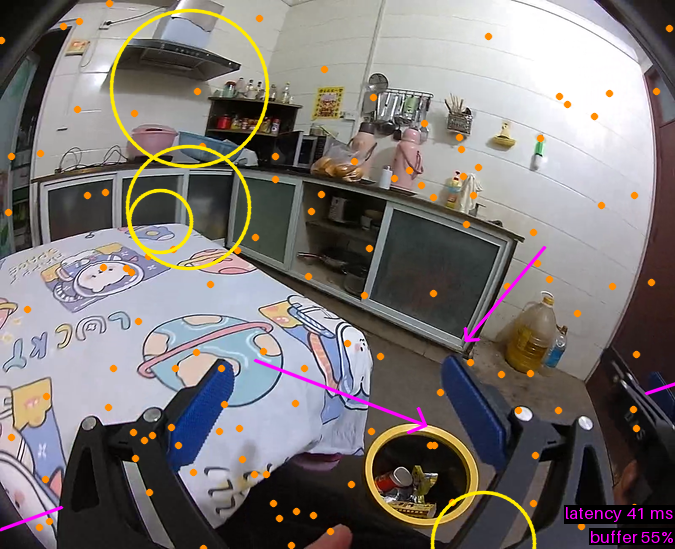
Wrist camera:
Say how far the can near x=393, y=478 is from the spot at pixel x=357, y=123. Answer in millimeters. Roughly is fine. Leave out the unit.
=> 2067
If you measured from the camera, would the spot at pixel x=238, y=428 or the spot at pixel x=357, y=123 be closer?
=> spot at pixel x=238, y=428
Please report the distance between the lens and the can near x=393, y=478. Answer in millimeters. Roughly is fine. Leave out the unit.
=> 540
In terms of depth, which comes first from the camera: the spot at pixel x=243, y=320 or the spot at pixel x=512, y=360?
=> spot at pixel x=243, y=320
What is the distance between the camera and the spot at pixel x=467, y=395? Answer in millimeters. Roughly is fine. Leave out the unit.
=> 86
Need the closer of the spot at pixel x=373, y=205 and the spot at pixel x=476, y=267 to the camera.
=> spot at pixel x=476, y=267
